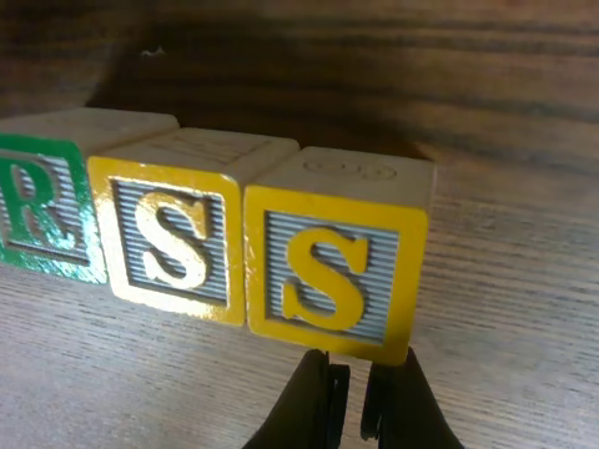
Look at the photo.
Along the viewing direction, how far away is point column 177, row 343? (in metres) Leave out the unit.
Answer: 0.133
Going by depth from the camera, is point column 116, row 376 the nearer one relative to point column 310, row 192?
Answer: No
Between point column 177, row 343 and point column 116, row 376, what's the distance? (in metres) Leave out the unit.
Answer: 0.036
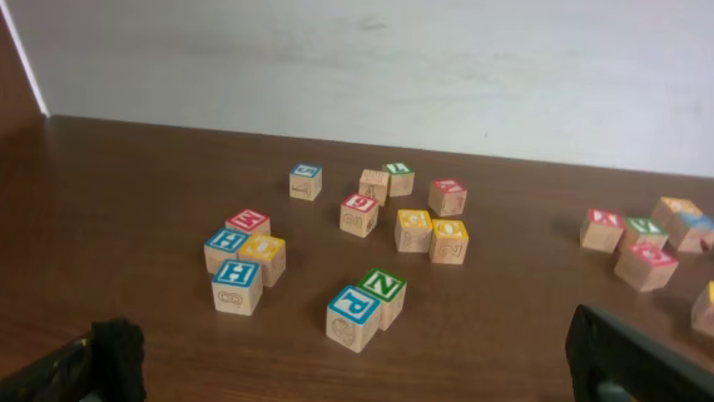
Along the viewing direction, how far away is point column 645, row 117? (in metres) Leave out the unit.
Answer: 0.568
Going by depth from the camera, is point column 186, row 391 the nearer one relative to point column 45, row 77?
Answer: Yes
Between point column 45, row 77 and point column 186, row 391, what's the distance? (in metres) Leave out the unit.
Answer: 0.616
